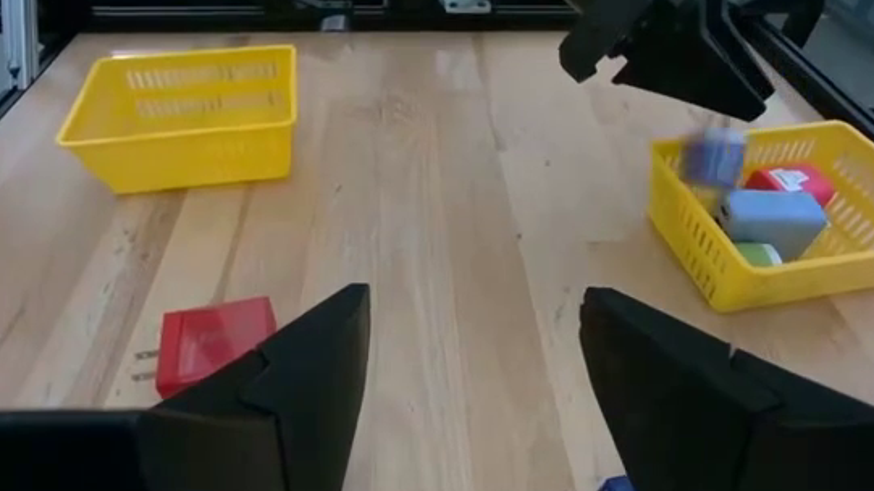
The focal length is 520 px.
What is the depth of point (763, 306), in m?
0.312
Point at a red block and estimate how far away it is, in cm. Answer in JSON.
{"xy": [210, 333], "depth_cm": 26.6}
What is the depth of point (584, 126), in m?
0.444
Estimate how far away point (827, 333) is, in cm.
30.3
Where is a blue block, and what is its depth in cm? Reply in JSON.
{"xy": [777, 218], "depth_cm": 30.8}
